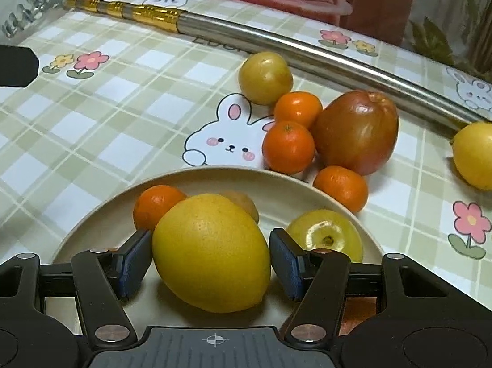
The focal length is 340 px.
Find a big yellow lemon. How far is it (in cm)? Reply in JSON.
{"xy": [211, 251], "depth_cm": 11.7}
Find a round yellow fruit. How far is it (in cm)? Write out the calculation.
Position in the image: (266, 78)
Edges: (245, 97), (284, 60)
Span in pixels = √((284 - 245)² + (97 - 60)²) = 54 px
Physical span ≈ 4.8 cm
Distance from the camera = focal length · physical span / span in pixels = 340 · 4.8 / 54 = 30.2 cm
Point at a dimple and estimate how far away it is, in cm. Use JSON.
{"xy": [324, 236], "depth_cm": 16.2}
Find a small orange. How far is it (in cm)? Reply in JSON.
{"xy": [155, 204], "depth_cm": 16.2}
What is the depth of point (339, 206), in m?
0.191
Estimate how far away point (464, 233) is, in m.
0.201
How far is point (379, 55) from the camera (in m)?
0.373
